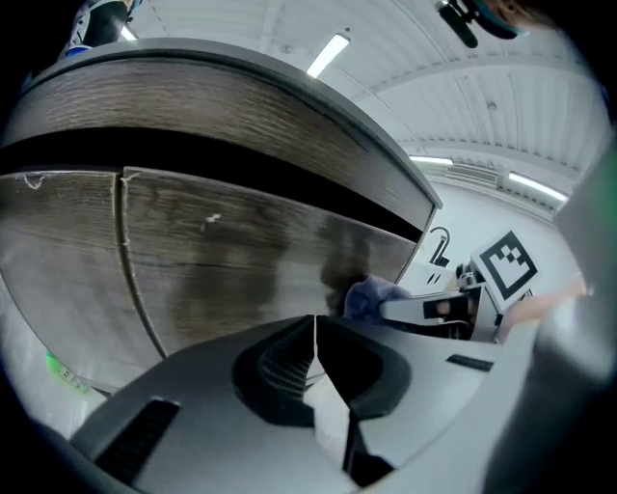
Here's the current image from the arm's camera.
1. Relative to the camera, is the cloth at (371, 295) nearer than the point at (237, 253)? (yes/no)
no
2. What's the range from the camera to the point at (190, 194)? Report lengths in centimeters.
7.7 centimetres
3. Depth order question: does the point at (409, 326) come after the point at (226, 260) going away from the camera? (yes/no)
yes
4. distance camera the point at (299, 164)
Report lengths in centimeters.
9.5 centimetres
